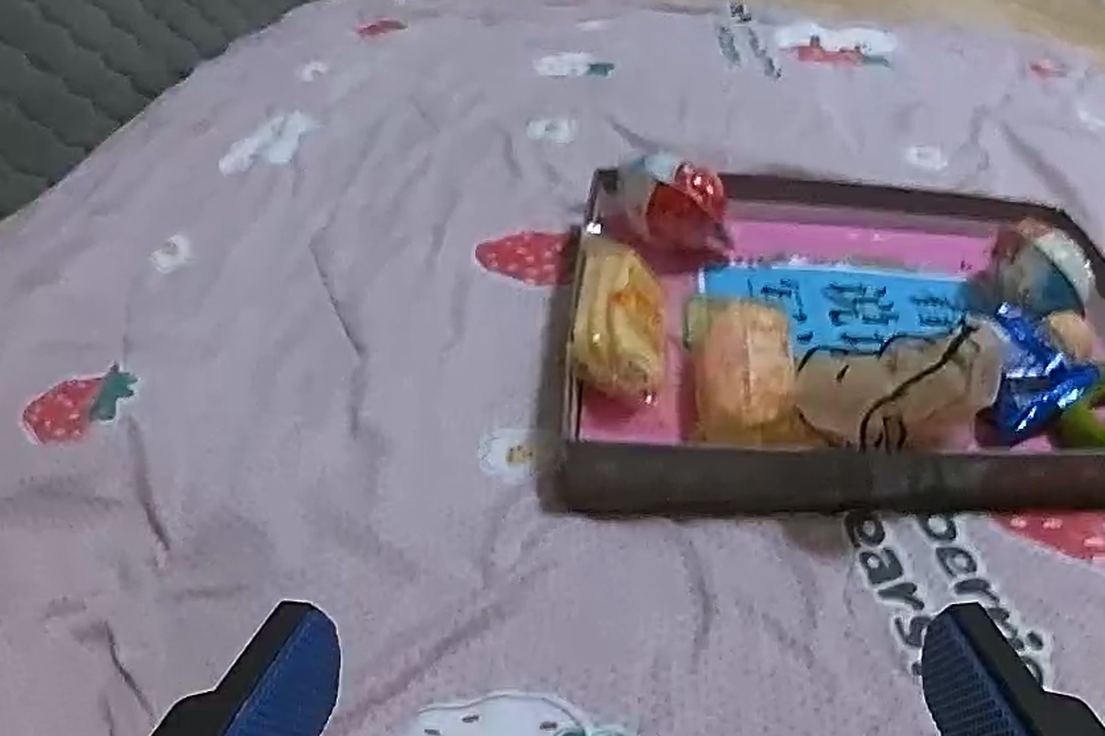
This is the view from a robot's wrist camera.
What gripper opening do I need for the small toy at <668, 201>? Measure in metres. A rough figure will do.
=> roughly 0.06 m
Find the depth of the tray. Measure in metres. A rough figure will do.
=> roughly 0.30 m
